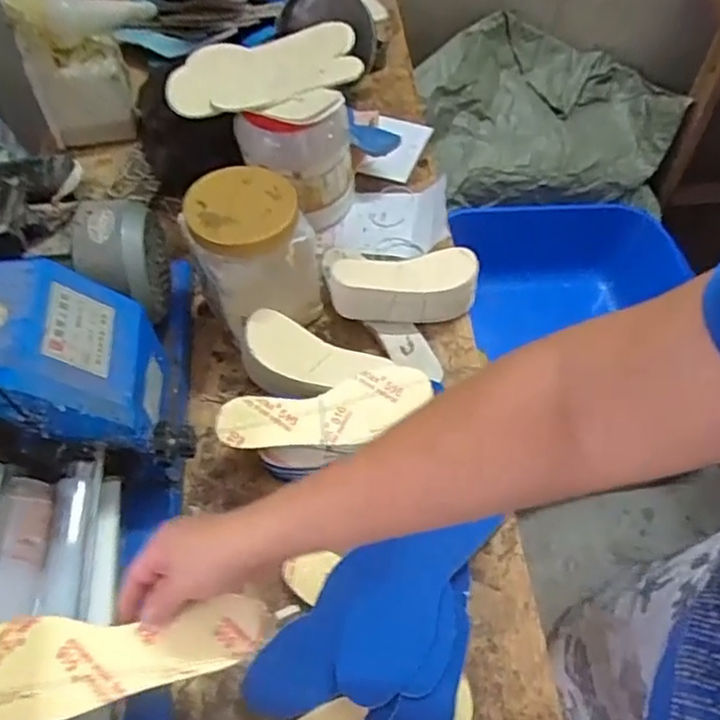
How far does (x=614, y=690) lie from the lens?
614 mm

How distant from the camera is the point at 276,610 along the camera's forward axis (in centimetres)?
62.8

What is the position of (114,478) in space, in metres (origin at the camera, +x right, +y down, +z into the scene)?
(-0.230, 0.112, 0.605)

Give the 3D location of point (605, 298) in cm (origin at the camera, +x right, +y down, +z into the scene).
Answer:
(62.0, -15.2, 160.1)

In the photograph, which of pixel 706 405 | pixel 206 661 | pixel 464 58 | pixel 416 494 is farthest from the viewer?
pixel 464 58

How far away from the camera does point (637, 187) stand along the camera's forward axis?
1495 mm

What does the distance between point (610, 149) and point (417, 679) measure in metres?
1.359

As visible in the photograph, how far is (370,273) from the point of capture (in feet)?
2.469

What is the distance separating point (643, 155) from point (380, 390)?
1.204 metres

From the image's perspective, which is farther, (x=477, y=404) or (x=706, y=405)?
(x=477, y=404)

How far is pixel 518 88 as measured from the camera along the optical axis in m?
1.503

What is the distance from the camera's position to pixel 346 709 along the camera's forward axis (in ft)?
1.813

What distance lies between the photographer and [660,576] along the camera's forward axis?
1.950ft

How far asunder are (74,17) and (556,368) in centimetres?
92.3

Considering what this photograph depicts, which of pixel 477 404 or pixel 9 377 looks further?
pixel 9 377

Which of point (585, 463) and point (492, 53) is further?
point (492, 53)

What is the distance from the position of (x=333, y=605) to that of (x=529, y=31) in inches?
55.33

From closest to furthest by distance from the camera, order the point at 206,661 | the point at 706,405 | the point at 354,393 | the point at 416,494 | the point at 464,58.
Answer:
the point at 706,405 < the point at 416,494 < the point at 206,661 < the point at 354,393 < the point at 464,58

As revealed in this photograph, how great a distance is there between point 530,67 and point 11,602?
1548 mm

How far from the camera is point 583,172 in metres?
1.462

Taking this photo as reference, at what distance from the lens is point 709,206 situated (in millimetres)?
1650

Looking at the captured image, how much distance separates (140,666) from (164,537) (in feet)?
0.308

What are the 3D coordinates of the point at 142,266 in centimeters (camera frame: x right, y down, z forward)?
(-23.3, -9.9, 70.5)
